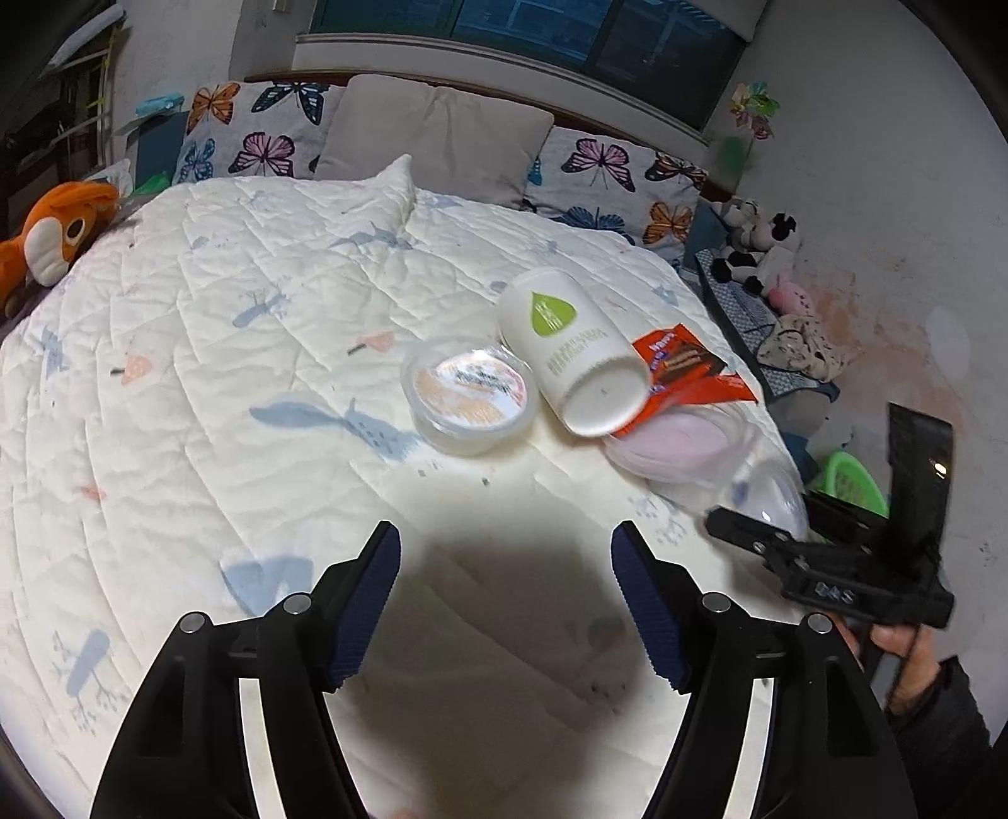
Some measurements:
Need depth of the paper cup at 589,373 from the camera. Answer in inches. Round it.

7

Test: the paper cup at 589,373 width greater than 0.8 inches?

yes

